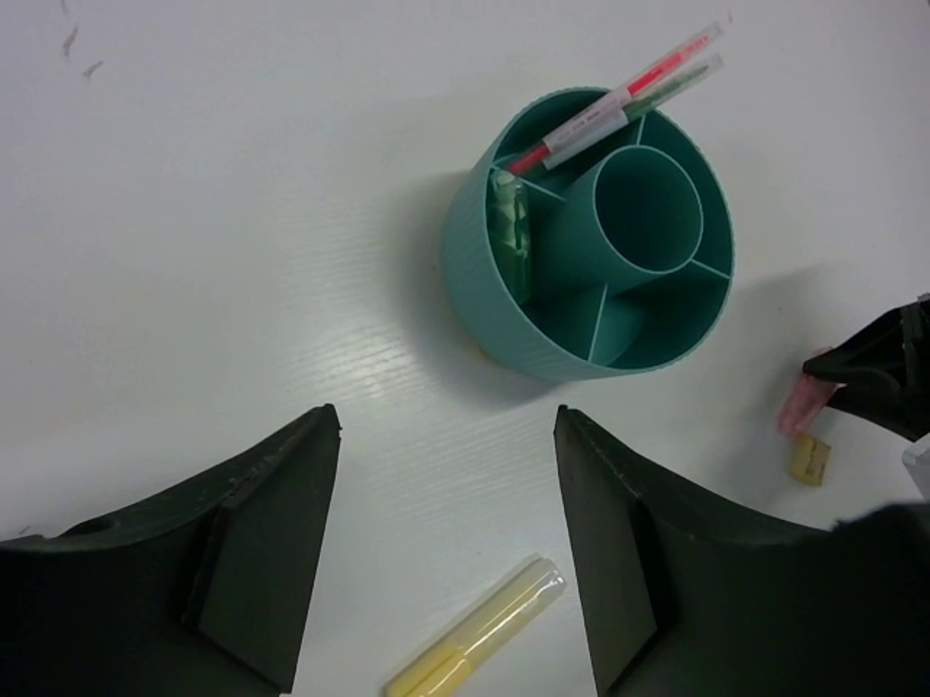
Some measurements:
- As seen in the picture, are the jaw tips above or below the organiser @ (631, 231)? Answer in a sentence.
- In the picture, the jaw tips are below the organiser @ (631, 231).
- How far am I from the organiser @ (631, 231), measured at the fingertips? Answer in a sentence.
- The straight-line distance between the gripper tips and the organiser is 20.8 centimeters.
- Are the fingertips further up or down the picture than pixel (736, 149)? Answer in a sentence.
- The fingertips are further down in the picture.
